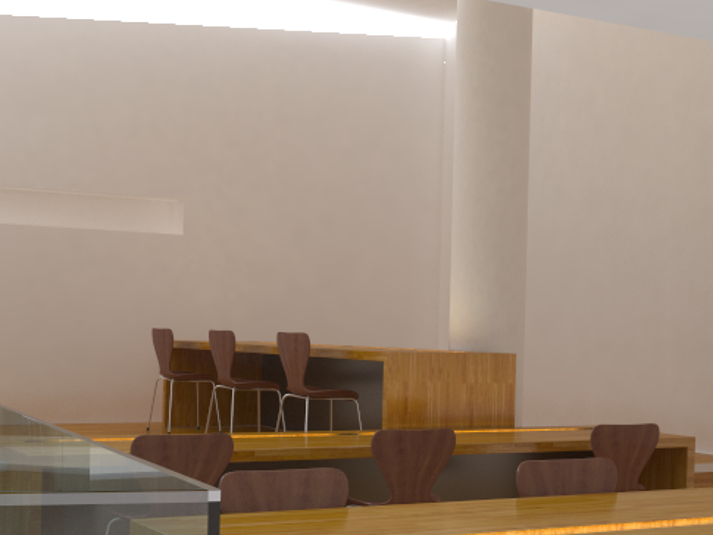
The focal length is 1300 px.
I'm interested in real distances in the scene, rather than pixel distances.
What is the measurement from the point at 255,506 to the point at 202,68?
673 centimetres

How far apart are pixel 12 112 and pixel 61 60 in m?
0.51

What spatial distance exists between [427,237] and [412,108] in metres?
1.05

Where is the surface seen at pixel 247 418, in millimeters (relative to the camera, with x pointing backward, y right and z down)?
(-9366, -779, 1085)

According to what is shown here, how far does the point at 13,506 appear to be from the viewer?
179 inches

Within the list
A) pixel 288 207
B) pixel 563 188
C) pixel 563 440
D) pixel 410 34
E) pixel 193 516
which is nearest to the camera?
pixel 193 516

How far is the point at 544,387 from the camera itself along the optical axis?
9.41 metres

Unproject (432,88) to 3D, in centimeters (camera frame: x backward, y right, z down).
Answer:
(-1079, 63, -146)

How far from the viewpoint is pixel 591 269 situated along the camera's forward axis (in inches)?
354

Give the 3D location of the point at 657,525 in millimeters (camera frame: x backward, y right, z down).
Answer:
(-3341, 789, 674)

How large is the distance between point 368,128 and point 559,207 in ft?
6.22

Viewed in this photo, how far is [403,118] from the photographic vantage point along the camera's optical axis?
1065 centimetres

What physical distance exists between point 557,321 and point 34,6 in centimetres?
430

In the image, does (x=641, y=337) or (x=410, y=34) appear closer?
(x=641, y=337)

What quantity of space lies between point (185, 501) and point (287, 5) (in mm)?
8084

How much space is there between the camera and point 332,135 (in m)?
10.3

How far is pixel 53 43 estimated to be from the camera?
934 centimetres

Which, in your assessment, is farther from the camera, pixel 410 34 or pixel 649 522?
pixel 410 34

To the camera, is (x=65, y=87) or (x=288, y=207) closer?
(x=65, y=87)

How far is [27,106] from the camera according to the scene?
30.3 feet

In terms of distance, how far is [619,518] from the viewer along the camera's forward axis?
3380mm

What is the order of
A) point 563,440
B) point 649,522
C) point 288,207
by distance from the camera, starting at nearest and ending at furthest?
point 649,522 < point 563,440 < point 288,207

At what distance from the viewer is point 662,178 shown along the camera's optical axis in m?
8.40
